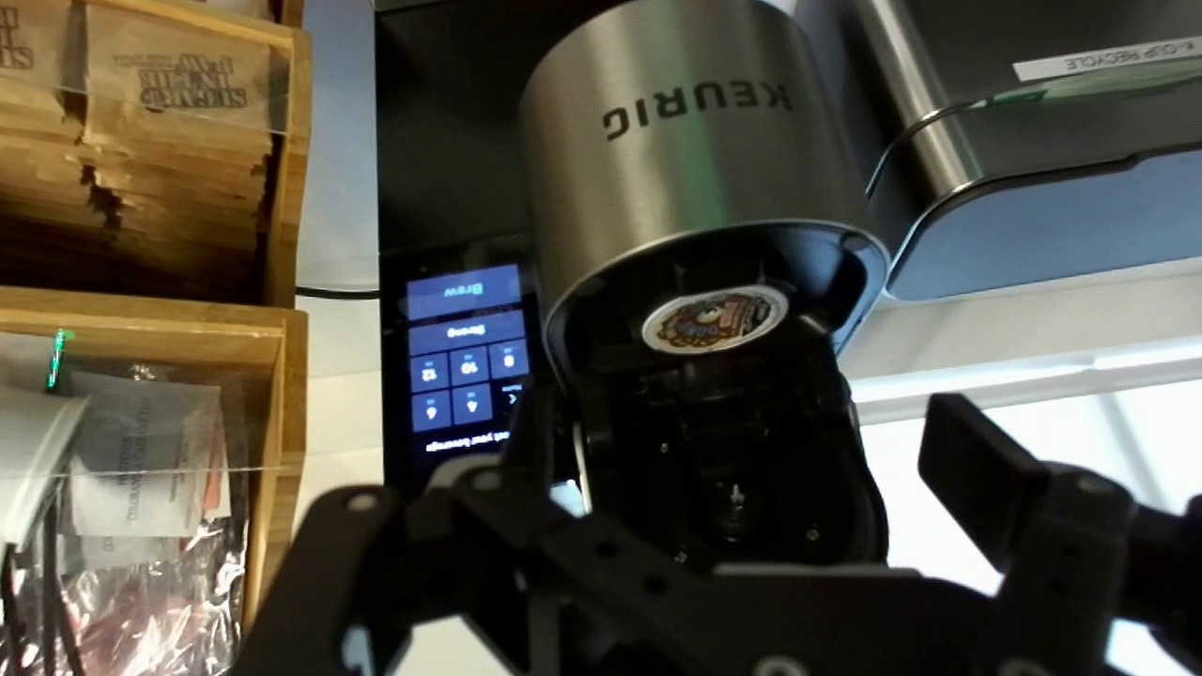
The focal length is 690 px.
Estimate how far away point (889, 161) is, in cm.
38.0
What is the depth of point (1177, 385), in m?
1.181
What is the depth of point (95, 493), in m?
0.244
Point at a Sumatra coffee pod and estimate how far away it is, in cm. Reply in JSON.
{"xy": [707, 322], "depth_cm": 24.5}
